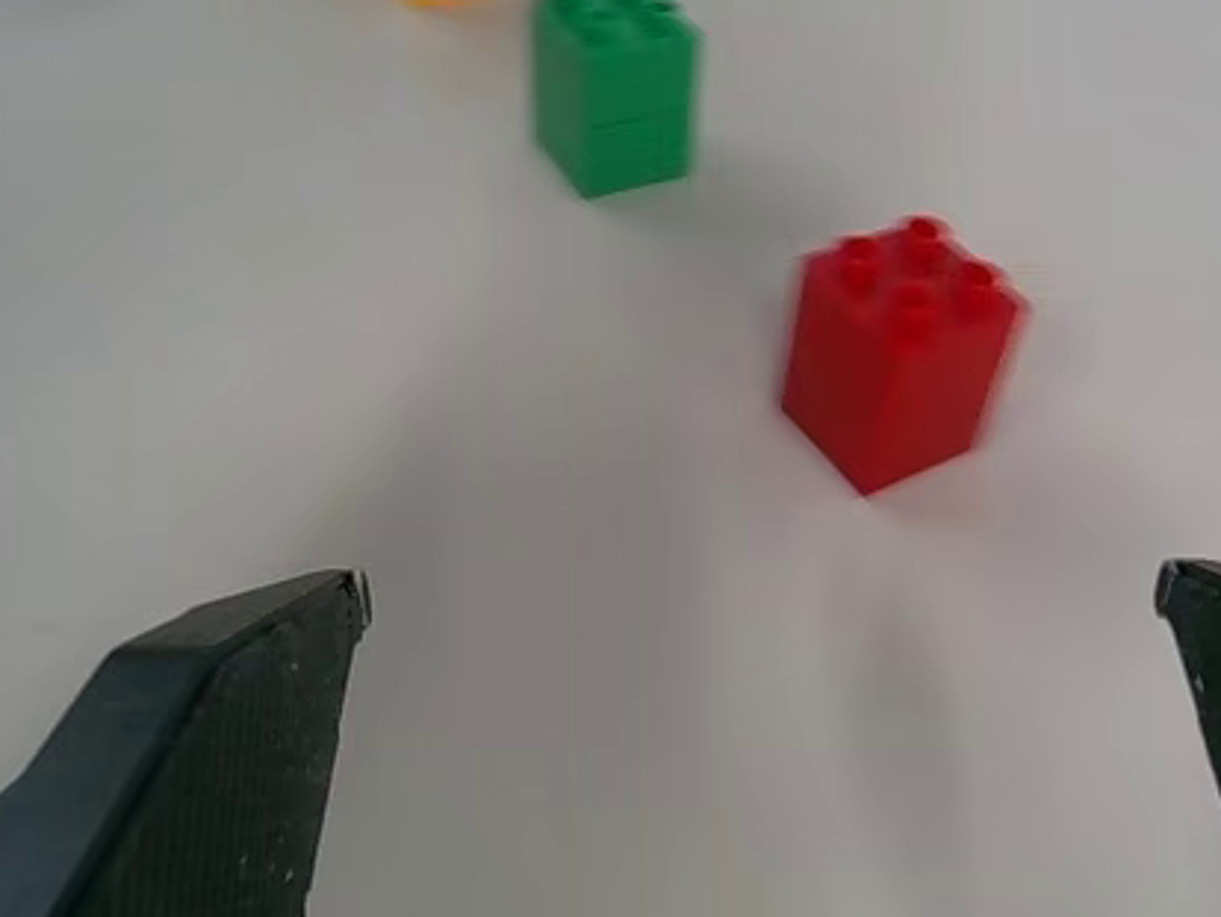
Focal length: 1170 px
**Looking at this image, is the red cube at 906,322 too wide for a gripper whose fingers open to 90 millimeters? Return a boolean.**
False

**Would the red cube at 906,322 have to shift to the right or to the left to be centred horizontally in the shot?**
Left

